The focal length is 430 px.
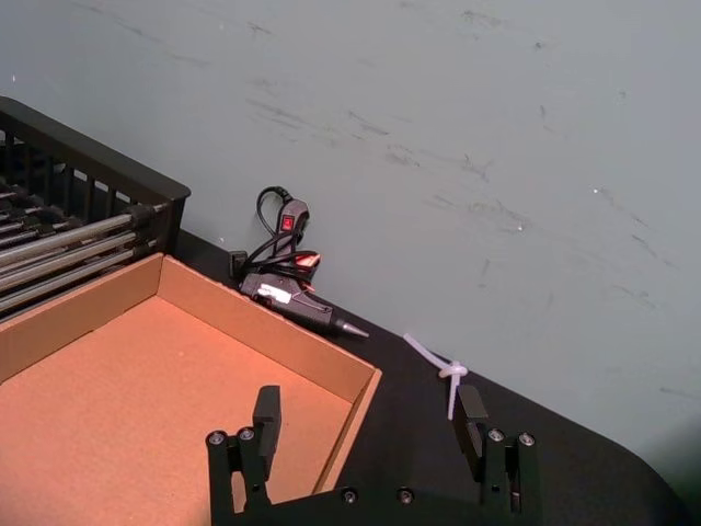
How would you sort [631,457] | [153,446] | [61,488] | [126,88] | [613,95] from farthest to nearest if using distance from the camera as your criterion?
[126,88]
[631,457]
[613,95]
[153,446]
[61,488]

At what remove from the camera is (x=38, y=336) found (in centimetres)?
26.1

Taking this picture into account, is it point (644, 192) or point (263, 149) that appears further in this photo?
point (263, 149)

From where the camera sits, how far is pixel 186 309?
0.36 m

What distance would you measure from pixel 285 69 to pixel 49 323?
0.27 meters

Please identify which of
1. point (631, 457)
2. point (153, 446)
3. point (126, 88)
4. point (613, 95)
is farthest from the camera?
point (126, 88)

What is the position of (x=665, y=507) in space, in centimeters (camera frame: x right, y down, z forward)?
(26.2, 20.0, 36.0)

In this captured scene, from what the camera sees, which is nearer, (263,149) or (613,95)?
(613,95)

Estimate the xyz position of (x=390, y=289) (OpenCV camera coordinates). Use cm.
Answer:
(3.6, 2.0, 42.2)

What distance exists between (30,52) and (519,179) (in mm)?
522

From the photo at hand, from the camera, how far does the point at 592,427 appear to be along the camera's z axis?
1.351 feet

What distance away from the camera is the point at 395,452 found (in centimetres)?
31.1

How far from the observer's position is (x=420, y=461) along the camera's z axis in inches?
12.25

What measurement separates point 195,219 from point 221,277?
3.43 inches

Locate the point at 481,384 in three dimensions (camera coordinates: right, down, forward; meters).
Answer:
(0.124, 0.111, 0.416)

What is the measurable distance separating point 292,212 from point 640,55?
0.956ft

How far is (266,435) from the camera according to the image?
157 millimetres

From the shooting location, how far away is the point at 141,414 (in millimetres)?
265

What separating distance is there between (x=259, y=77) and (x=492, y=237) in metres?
0.25

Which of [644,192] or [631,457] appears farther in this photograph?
[631,457]

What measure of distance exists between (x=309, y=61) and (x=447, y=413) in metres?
0.32

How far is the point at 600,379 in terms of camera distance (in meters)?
0.39

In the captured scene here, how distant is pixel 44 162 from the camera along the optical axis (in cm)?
38.5
